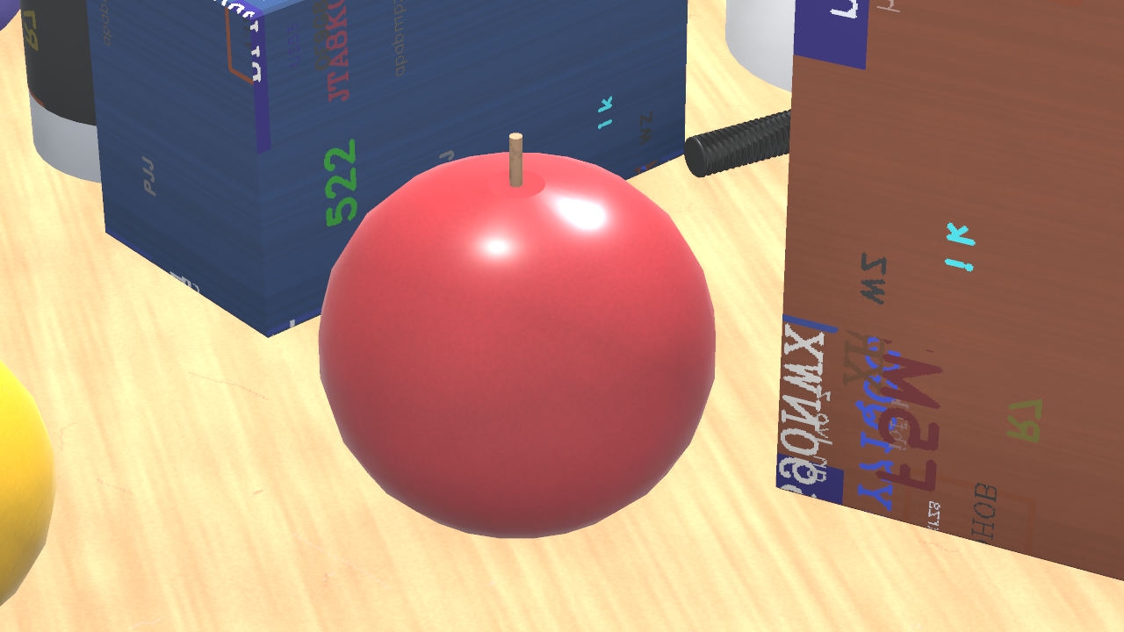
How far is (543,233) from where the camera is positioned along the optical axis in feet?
2.00

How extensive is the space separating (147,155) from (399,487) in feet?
0.42

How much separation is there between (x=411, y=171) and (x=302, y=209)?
3.0 centimetres

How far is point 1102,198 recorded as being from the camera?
23.43 inches

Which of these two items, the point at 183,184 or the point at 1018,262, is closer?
the point at 1018,262

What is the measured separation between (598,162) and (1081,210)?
0.18m

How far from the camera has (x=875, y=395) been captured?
0.64 meters

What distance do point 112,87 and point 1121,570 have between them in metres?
0.24

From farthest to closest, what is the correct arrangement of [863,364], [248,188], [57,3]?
[57,3]
[248,188]
[863,364]

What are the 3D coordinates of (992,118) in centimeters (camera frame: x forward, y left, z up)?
(59.7, -7.7, 3.6)

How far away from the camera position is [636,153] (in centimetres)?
76.4

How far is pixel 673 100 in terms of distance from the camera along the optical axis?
0.77 meters

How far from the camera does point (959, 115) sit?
60.0 cm

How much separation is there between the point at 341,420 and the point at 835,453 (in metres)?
0.10

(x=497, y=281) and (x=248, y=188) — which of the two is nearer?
(x=497, y=281)

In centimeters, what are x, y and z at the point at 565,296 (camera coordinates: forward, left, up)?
(60.5, -0.1, 0.4)

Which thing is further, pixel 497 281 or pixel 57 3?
pixel 57 3

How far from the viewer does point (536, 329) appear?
0.60 m

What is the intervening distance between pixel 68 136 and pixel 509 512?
19.4cm

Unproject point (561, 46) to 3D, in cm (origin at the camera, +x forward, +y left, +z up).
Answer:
(73.3, 0.0, 5.9)

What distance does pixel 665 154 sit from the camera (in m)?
0.77

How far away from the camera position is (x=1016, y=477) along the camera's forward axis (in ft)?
2.08

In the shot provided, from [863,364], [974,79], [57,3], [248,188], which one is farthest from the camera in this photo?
[57,3]
